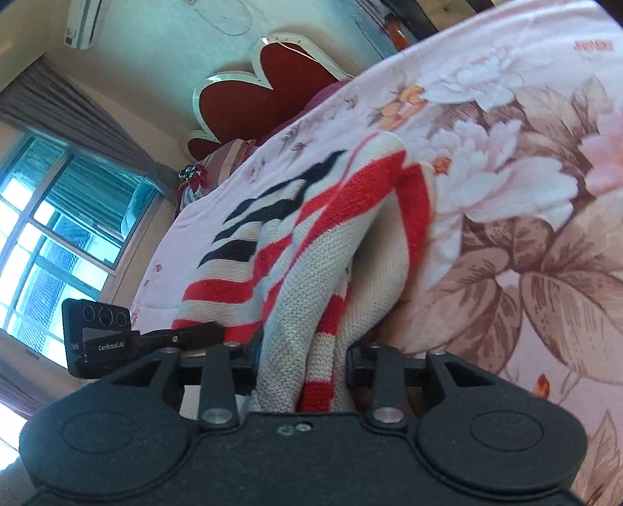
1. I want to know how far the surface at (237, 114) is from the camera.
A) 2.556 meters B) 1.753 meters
B
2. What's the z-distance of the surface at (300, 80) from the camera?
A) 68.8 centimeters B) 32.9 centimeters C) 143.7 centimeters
C
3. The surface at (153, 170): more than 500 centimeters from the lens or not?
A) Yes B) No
B
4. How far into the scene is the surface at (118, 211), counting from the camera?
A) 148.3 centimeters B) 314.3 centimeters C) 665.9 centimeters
B
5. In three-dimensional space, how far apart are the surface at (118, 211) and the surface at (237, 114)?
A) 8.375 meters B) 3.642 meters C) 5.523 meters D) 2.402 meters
D
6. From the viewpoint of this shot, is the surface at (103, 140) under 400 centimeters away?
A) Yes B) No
A
